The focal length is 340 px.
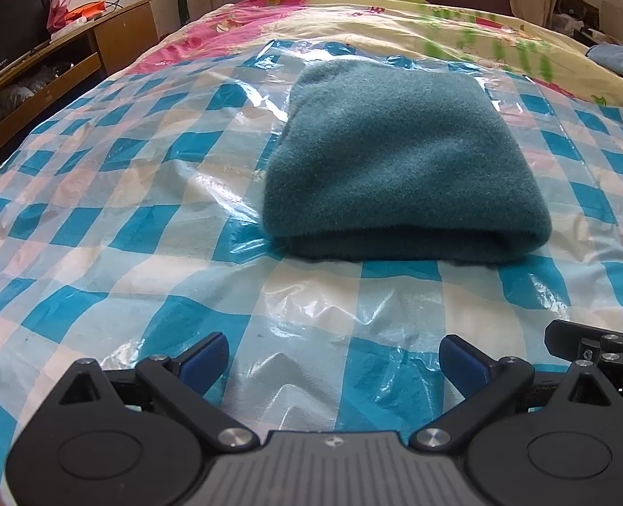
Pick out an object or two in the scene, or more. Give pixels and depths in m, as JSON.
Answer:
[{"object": "checked sheet", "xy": [104, 226], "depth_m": 0.280}]

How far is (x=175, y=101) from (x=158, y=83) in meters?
0.144

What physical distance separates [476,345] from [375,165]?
13.7cm

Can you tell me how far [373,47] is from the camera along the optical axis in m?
0.517

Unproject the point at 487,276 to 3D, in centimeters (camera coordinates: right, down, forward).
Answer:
(13.0, 1.7, 22.5)

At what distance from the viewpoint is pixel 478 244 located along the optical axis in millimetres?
229

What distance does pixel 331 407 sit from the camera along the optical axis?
14.5 cm

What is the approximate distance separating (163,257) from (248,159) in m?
0.124

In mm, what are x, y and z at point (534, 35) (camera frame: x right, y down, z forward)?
(703, -719, 739)

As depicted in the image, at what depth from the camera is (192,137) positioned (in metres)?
0.343

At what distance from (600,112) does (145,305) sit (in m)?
0.737

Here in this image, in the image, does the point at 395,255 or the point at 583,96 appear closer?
the point at 395,255

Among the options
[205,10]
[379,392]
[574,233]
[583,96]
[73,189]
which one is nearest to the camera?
[379,392]

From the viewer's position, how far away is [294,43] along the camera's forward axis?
0.510 meters

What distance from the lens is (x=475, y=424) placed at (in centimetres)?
6.0

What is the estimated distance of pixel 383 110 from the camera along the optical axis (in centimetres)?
24.9

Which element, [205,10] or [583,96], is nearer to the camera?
[583,96]

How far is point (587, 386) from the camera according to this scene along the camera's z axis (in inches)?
2.71
